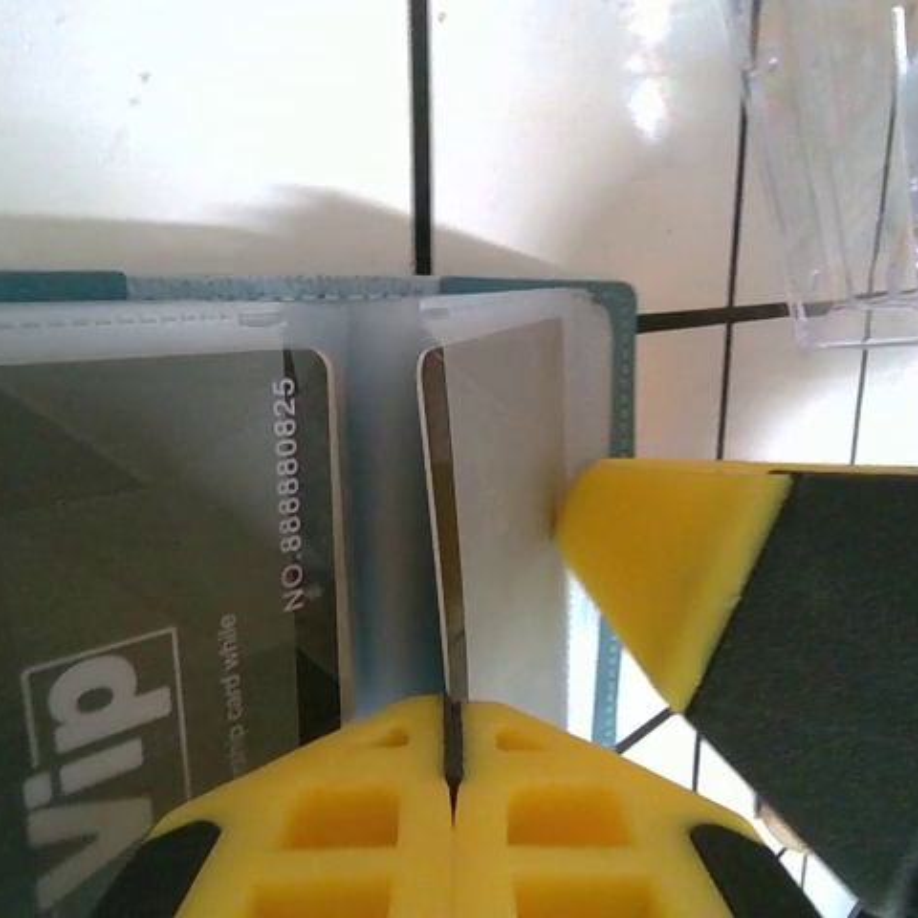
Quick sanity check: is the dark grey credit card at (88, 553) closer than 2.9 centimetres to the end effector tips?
no
